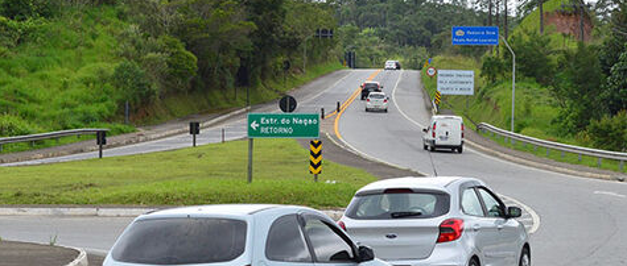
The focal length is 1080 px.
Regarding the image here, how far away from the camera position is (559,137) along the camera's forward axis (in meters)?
72.6

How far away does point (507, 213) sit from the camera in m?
14.2

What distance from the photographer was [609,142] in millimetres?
57912

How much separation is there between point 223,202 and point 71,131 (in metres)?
35.1

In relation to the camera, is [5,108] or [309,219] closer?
[309,219]

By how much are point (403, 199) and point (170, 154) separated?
38.3 meters

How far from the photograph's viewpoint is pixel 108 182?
35.0 meters

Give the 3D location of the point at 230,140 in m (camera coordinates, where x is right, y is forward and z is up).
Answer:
(-4.87, 63.96, -0.43)

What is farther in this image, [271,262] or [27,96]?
[27,96]

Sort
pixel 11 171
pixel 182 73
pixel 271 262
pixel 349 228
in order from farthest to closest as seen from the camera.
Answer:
pixel 182 73, pixel 11 171, pixel 349 228, pixel 271 262

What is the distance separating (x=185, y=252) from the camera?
825 cm

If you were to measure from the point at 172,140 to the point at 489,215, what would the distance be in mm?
52448

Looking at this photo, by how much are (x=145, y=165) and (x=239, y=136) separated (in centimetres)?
2395

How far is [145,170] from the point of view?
4037 centimetres

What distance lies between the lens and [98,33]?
264ft

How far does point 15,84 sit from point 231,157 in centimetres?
2432

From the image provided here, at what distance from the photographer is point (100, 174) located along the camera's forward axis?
38114 mm

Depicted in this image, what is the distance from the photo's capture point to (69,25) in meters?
79.4

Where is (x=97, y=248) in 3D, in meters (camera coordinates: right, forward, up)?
(-4.12, 20.90, -2.20)

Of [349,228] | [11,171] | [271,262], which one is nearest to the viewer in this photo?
[271,262]

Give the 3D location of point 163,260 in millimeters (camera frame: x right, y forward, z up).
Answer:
(-1135, 8262, -962)

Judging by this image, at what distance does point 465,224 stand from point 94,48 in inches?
2660

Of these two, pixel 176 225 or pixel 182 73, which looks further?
pixel 182 73
